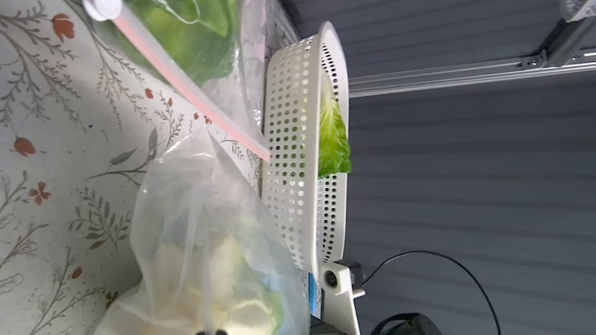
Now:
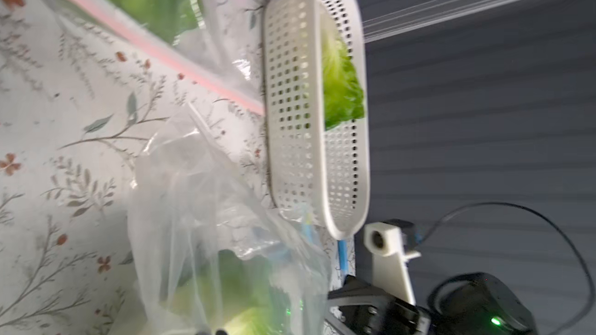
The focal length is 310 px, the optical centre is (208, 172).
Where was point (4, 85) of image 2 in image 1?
[45, 113]
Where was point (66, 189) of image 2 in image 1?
[87, 221]
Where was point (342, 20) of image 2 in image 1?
[333, 80]
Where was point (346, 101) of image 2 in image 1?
[336, 155]
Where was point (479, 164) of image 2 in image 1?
[436, 222]
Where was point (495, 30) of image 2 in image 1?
[455, 105]
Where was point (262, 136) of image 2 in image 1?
[256, 178]
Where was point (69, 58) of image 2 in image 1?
[105, 91]
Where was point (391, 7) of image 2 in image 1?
[370, 71]
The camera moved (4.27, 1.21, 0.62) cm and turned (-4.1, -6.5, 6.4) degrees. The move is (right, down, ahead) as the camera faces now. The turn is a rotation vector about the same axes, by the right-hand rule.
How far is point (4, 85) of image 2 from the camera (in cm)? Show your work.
Same point in image 1: (45, 113)
Lens distortion: small
With the camera's turn undone = (45, 113) rotated by (4.1, 6.5, -6.4) degrees = (79, 109)
Disparity in x = 79 − 4 = 75 px
Pixels from centre = 79 − 208 = -129 px
Depth = (focal length × move right − pixels from centre × move ahead) / disparity = (310 × 4.27 − (-129) × 0.62) / 75 = (1323.7 − (-79.98)) / 75 = 1403.68 / 75 = 18.7 cm
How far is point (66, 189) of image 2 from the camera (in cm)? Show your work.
Same point in image 1: (87, 221)
Lens distortion: small
With the camera's turn undone = (87, 221) rotated by (4.1, 6.5, -6.4) degrees = (132, 208)
Disparity in x = 132 − 66 = 66 px
Pixels from centre = 132 − 208 = -76 px
Depth = (focal length × move right − pixels from centre × move ahead) / disparity = (310 × 4.27 − (-76) × 0.62) / 66 = (1323.7 − (-47.12)) / 66 = 1370.82 / 66 = 20.8 cm
